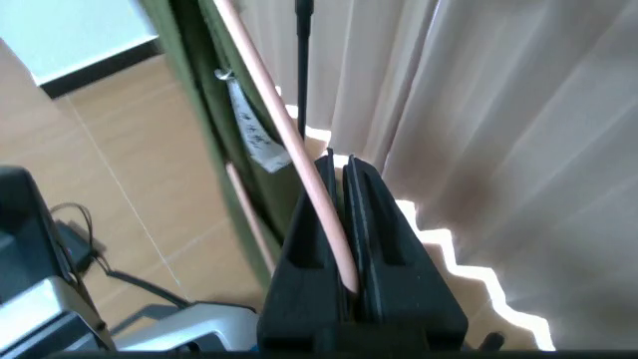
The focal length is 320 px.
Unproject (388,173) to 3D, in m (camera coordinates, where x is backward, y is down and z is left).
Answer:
(-1.126, -0.029, -0.243)

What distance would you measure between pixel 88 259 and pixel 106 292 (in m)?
0.142

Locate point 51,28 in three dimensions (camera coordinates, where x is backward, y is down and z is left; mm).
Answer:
(-1433, -688, 1200)

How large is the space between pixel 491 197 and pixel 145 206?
120.9cm

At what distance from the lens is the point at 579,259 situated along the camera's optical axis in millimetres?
762

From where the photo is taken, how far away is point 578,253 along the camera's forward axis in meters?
0.751

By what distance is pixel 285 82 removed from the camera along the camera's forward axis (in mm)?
1312

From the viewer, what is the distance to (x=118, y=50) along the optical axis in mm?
1661

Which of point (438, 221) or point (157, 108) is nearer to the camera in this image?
point (438, 221)

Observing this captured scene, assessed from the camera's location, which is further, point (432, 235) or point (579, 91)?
point (432, 235)

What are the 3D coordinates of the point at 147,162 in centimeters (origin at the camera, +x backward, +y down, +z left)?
(-137.2, -8.2, 72.9)

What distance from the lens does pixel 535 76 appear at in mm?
564

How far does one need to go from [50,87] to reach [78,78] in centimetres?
12.9

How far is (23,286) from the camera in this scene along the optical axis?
1.257 ft

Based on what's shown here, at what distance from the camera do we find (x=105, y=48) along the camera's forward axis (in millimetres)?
1617

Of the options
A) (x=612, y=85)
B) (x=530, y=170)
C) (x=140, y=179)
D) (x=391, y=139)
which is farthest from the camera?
(x=140, y=179)

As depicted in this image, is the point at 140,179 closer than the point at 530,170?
No

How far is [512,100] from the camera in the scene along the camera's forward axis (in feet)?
2.052

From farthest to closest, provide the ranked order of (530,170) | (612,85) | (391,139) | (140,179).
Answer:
(140,179)
(391,139)
(530,170)
(612,85)

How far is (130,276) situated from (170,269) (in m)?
0.140

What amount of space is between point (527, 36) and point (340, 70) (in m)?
0.560

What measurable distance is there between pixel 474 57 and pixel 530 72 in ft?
0.358

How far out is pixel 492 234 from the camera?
3.035ft
